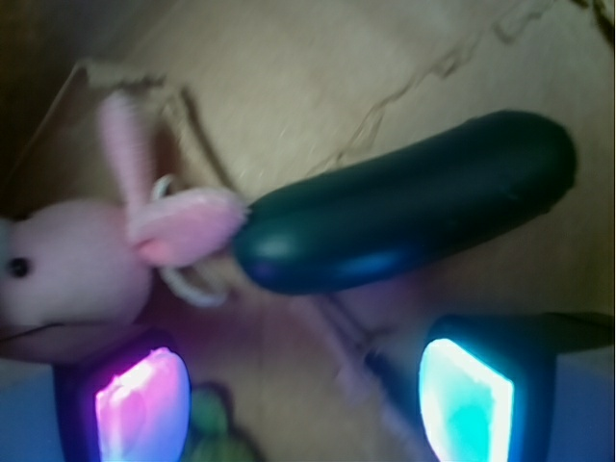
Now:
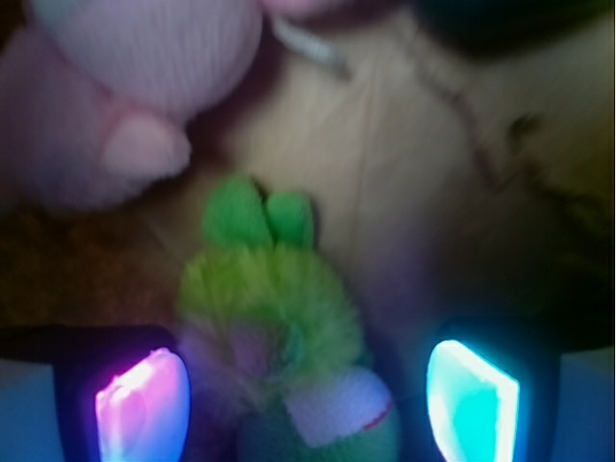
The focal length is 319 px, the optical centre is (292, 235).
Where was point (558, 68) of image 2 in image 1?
[402, 292]
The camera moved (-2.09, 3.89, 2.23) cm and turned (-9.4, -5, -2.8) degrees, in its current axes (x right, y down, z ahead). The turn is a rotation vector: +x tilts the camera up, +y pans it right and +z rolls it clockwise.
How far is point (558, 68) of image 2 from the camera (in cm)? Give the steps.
In image 1: (402, 292)
Lens distortion: too large to triangulate
Estimated depth ≈ 6.1 cm
